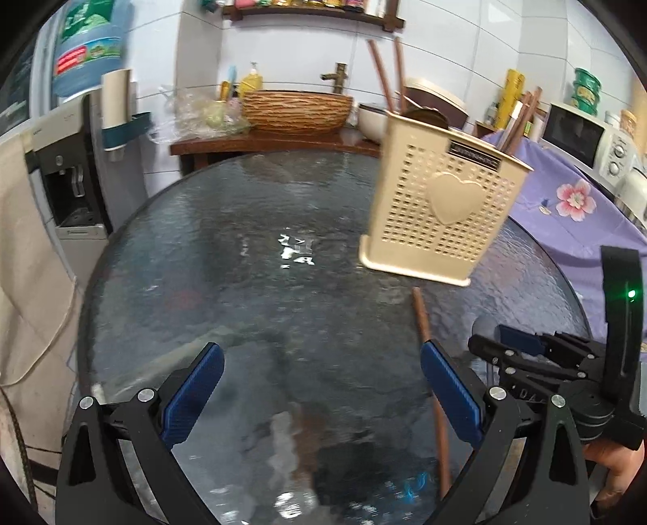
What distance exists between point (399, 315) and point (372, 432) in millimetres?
111

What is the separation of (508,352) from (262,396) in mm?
177

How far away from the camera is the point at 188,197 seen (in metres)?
0.35

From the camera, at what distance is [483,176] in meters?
0.17

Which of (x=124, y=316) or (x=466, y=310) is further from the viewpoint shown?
(x=466, y=310)

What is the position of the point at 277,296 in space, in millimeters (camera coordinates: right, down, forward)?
(-42, 22, 222)

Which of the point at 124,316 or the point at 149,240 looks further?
the point at 149,240

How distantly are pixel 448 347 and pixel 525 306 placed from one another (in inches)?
6.55

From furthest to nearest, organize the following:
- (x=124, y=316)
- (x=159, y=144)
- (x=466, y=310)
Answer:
(x=159, y=144), (x=466, y=310), (x=124, y=316)

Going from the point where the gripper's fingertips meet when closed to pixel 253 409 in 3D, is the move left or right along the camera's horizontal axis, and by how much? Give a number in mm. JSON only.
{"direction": "left", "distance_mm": 47}

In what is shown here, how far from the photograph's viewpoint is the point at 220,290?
0.22m

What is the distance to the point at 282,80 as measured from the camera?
0.85 meters

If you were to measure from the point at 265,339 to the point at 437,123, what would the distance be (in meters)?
0.22

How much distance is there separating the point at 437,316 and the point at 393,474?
6.07 inches

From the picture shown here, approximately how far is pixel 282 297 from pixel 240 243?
0.10 metres

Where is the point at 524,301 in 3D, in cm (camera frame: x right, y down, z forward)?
(27.4, 4.0, 25.5)

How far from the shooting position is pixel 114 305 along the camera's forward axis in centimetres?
18.1

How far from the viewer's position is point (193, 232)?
0.915 ft

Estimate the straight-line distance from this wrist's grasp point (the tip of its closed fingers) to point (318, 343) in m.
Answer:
0.07

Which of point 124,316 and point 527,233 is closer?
point 124,316

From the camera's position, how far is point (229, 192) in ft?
1.21

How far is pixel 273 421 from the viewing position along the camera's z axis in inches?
5.54

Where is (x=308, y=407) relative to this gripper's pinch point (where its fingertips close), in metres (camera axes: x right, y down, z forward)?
(-0.010, 0.058, 0.021)

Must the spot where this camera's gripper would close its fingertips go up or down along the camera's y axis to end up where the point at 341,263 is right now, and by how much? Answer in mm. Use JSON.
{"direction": "up", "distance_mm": 43}

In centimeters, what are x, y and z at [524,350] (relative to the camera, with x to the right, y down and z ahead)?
(17.9, 7.0, 15.7)

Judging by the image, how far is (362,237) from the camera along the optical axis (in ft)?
0.99

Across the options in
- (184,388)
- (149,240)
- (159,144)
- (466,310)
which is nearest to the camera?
(184,388)
